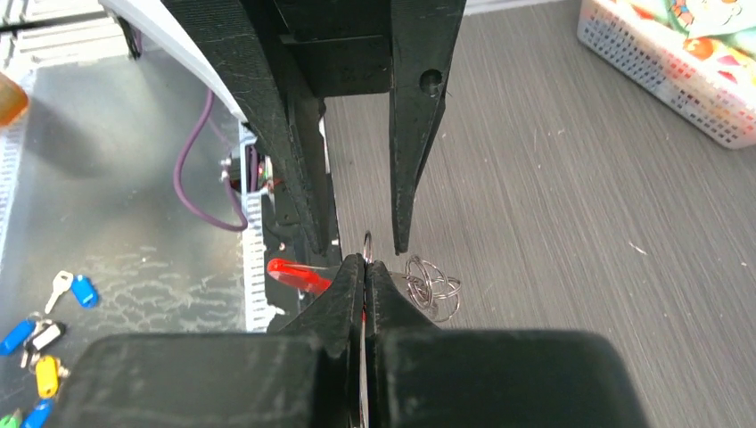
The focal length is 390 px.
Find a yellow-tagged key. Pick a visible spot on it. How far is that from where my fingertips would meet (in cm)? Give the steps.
Where the fingertips would meet: pixel (365, 265), depth ~ 14.9 cm
Yellow-tagged key: pixel (45, 370), depth ~ 46.2 cm
Forward = object depth - fingertip depth = 46.2 - 14.9 = 31.3 cm
Right of the fingertips ~ -39.3 cm
Down from the fingertips ~ 16.6 cm
Distance = sqrt(forward**2 + right**2 + down**2) = sqrt(31.3**2 + (-39.3)**2 + 16.6**2) = 52.9 cm
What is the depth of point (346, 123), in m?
0.57
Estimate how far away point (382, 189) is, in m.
0.53
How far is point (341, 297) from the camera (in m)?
0.10
